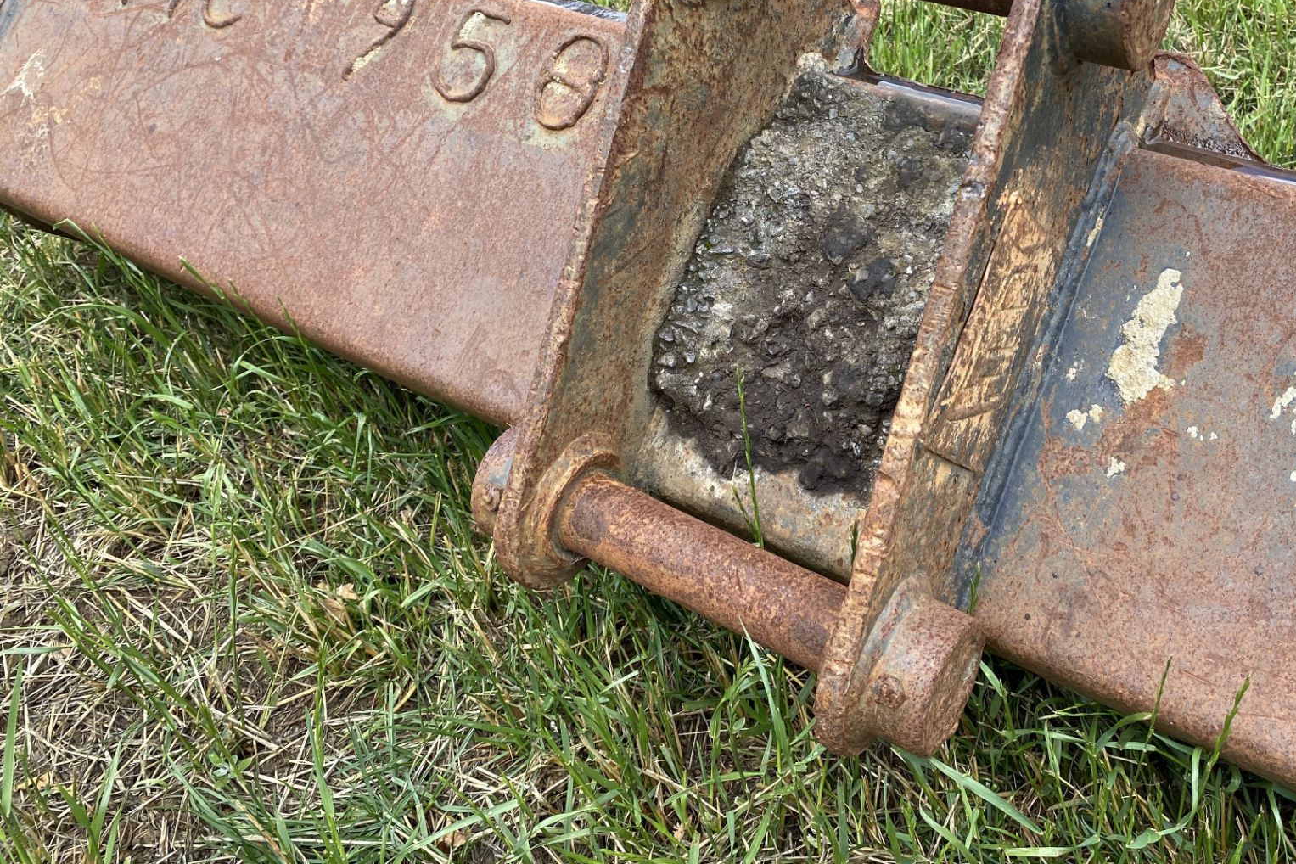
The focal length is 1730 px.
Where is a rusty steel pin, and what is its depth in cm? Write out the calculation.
Position in the image: (745, 589)
Edges: (481, 462), (965, 697)
Size in pixels = sqrt((965 - 481)^2 + (697 - 462)^2) = 538 px
Physical size ≈ 27.2 cm
Depth = focal length * physical size / size in pixels = 1730 * 27.2 / 538 = 87.5 cm
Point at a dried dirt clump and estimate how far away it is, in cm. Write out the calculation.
Position in the image: (815, 281)
Edges: (731, 470), (887, 89)
Size in pixels = sqrt((887 - 731)^2 + (470 - 89)^2) = 412 px
Physical size ≈ 24.5 cm
Depth = focal length * physical size / size in pixels = 1730 * 24.5 / 412 = 102.9 cm
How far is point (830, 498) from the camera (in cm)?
98.1
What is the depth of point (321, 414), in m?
1.236
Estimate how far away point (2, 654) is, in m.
1.139
